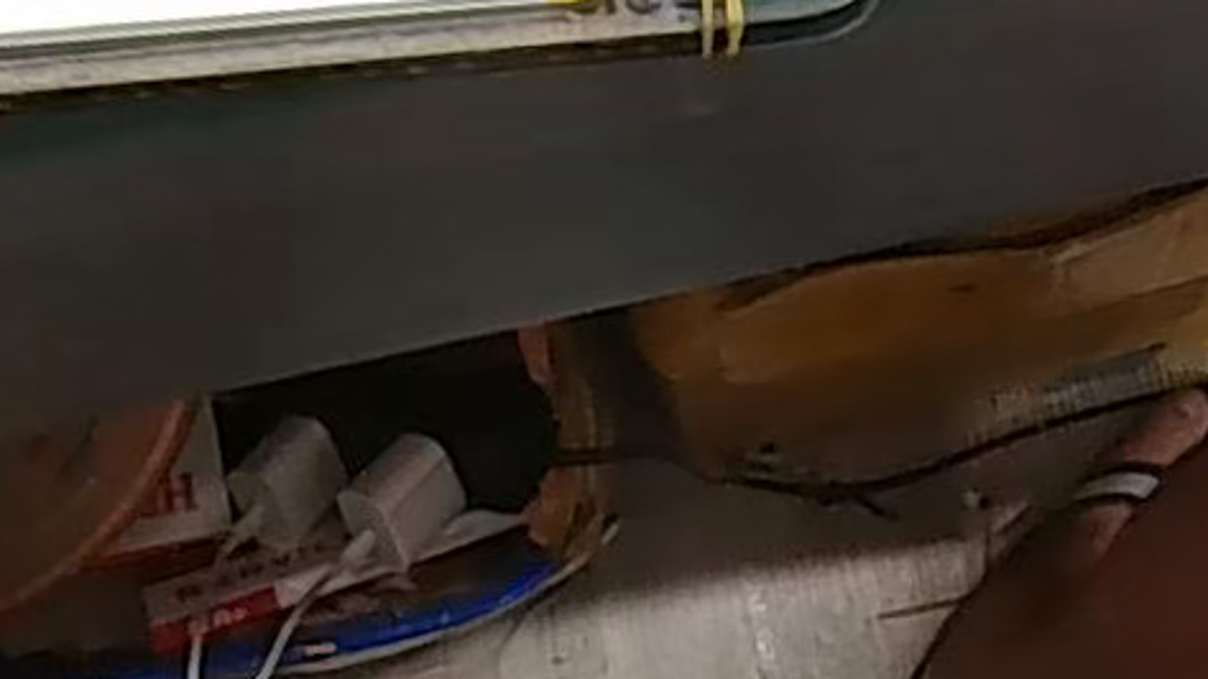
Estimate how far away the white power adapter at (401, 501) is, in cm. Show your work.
Endpoints: (354, 547), (448, 454)
Actual size: about 5.6 cm
Size in the image = sqrt((448 - 354)^2 + (547 - 454)^2) = 132 px
Focal length: about 1550 px
Depth = focal length * actual size / size in the image = 1550 * 5.6 / 132 = 65.8 cm
